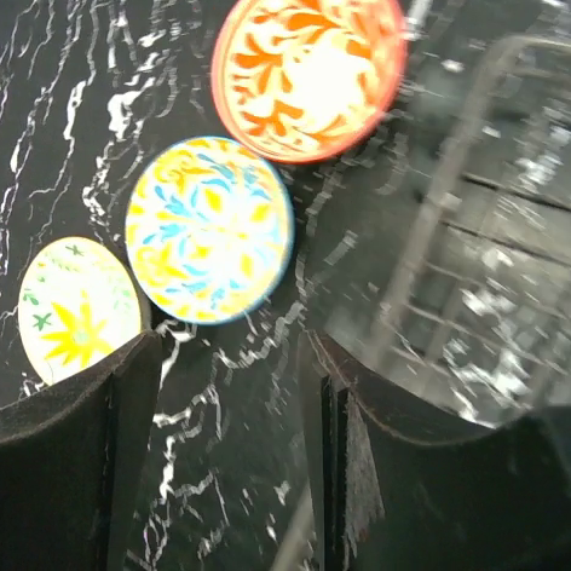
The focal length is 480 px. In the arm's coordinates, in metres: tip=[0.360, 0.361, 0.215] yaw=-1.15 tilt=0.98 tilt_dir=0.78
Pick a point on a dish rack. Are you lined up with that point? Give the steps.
Dish rack: at (511, 316)
Spot straight below the gripper: (367, 311)
Error right in the picture ≈ 0.087 m
Error up in the picture ≈ -0.001 m
Picture right, in the arm's axes = (cos(yaw), sin(yaw)) = (cos(-1.15), sin(-1.15)) = (0.408, -0.913)
Picture up, in the arm's axes = (-sin(yaw), cos(yaw)) = (0.913, 0.408)
Move = error right × picture right + error up × picture up = 0.087 × (0.408, -0.913) + (-0.001) × (0.913, 0.408) = (0.035, -0.080) m
New position = tip + move = (0.360, 0.361) + (0.035, -0.080) = (0.395, 0.281) m
Distance to move = √(0.035² + (-0.080)²) = 0.087 m
Lined up (within 0.02 m)? 0.087 ≥ 0.02, so no
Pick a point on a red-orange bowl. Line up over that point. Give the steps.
Red-orange bowl: at (309, 62)
Spot straight below the gripper: (367, 311)
Error right in the picture ≈ -0.032 m
Error up in the picture ≈ 0.166 m
Picture right, in the arm's axes = (cos(yaw), sin(yaw)) = (cos(-1.15), sin(-1.15)) = (0.408, -0.913)
Picture up, in the arm's axes = (-sin(yaw), cos(yaw)) = (0.913, 0.408)
Move = error right × picture right + error up × picture up = -0.032 × (0.408, -0.913) + 0.166 × (0.913, 0.408) = (0.139, 0.097) m
New position = tip + move = (0.360, 0.361) + (0.139, 0.097) = (0.499, 0.458) m
Distance to move = √(0.139² + 0.097²) = 0.169 m
Lined up before moving (within 0.02 m)? 0.169 ≥ 0.02, so no
